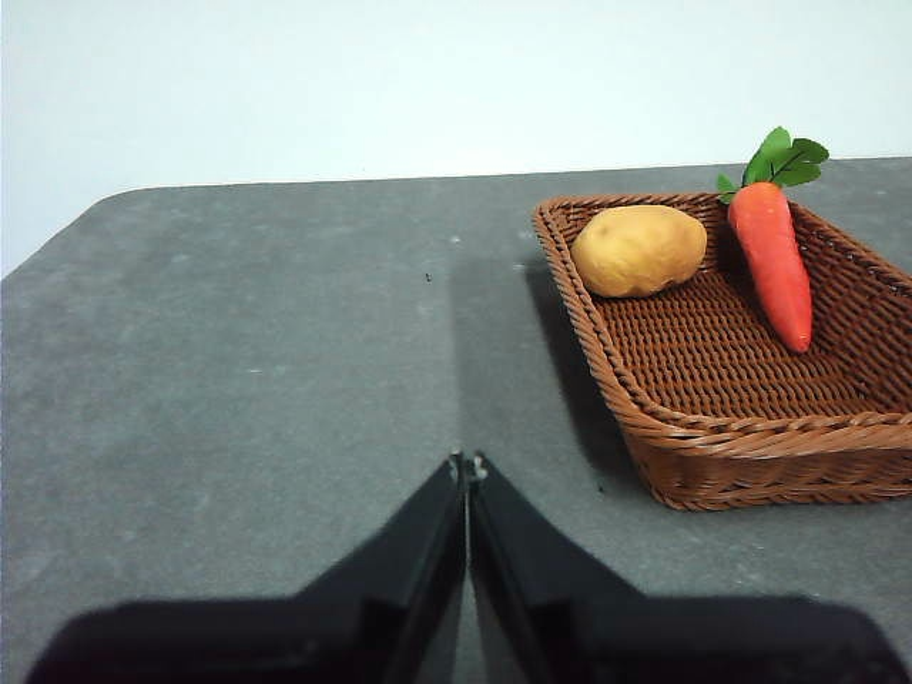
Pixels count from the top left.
Input: Width of the carrot near (x=758, y=210) greater than 0.02 m? Answer yes or no.
Output: yes
Input: which of the potato and the brown wicker basket does the camera see from farther away
Output: the potato
